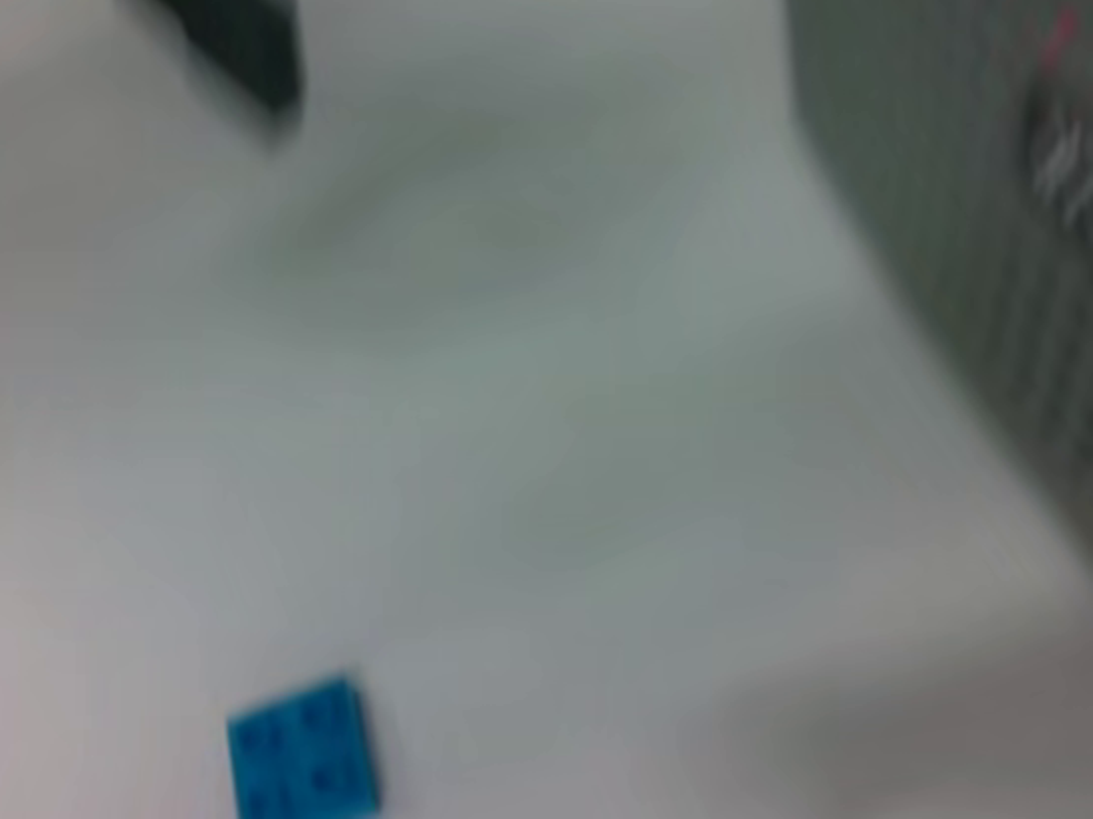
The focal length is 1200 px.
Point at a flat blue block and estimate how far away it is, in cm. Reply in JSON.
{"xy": [308, 748], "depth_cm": 28.6}
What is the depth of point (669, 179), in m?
0.363
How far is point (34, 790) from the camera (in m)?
0.314
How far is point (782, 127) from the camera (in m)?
0.361
